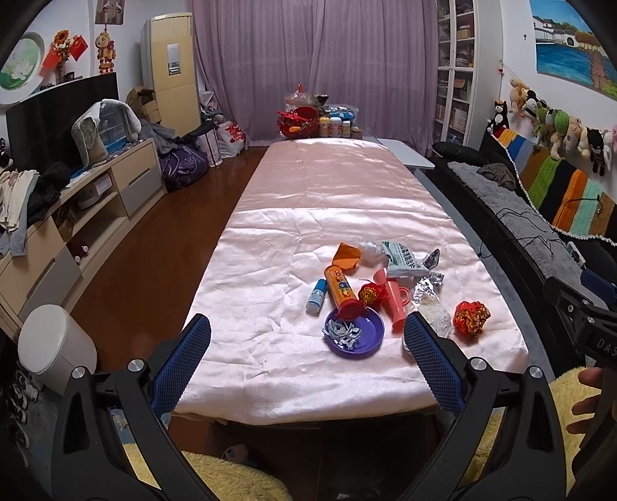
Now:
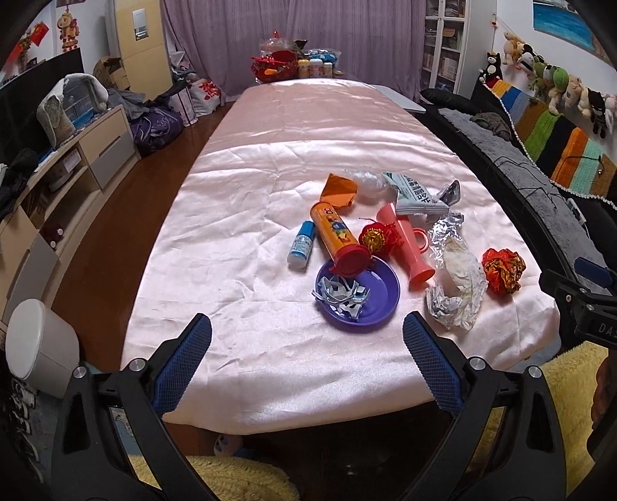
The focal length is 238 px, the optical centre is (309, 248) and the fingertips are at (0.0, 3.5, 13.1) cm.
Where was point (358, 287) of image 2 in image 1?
[354, 328]
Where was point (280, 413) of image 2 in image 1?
[293, 409]
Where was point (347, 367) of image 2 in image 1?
[343, 381]
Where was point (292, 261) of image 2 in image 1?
[309, 308]
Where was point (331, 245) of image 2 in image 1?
[337, 298]
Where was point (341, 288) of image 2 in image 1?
[342, 328]
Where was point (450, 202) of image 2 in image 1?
[431, 266]
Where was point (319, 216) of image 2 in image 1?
[330, 276]
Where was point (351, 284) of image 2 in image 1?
[349, 325]
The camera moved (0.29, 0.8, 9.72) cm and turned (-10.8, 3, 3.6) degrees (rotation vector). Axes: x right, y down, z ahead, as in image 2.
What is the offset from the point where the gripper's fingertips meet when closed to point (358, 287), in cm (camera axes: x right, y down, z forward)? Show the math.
Match in image 1: (354, 328)
Lens distortion: too large to triangulate
Depth ≈ 21.0 cm
Right of the camera ≈ 4.5 cm
Down from the camera ≈ 3.6 cm
From the fingertips = (right, down, depth) − fingertips = (4.5, 3.6, 21.0) − (0.0, 3.5, 13.1) = (4.5, 0.1, 7.9) cm
Would the fingertips close on that exact spot? no
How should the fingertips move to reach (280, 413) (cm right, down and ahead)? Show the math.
Match in image 1: (293, 409)
Lens distortion: too large to triangulate
Depth ≈ 15.2 cm
Right of the camera ≈ -2.3 cm
Down from the camera ≈ 12.9 cm
From the fingertips = (right, down, depth) − fingertips = (-2.3, 12.9, 15.2) − (0.0, 3.5, 13.1) = (-2.3, 9.4, 2.1) cm
Would the fingertips close on that exact spot? no
